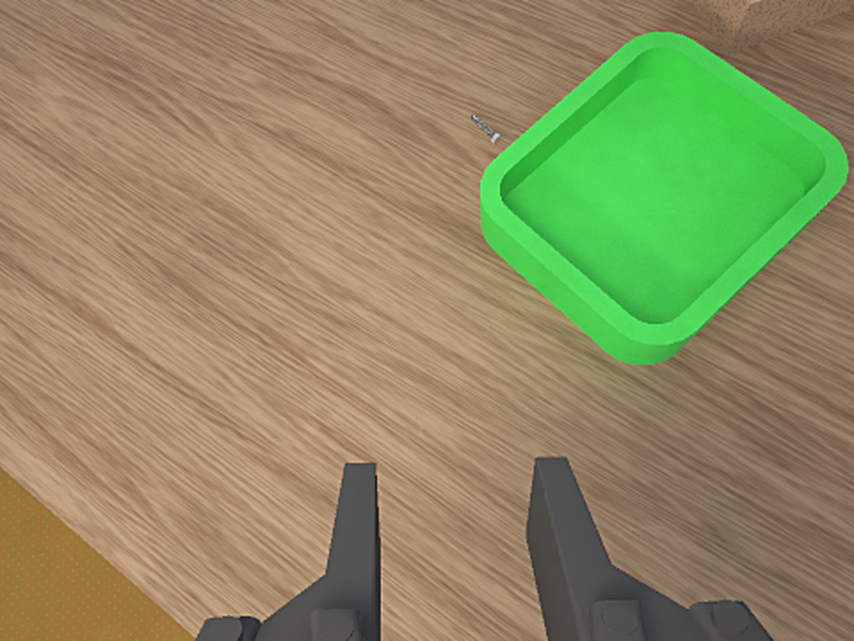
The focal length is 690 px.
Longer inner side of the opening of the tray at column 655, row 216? 10.7cm
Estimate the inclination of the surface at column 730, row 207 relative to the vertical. 90°
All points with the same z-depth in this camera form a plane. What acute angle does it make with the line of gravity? 70°
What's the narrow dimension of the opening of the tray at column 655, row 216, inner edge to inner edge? 9.3cm
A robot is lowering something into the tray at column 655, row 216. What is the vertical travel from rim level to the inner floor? 2.1cm
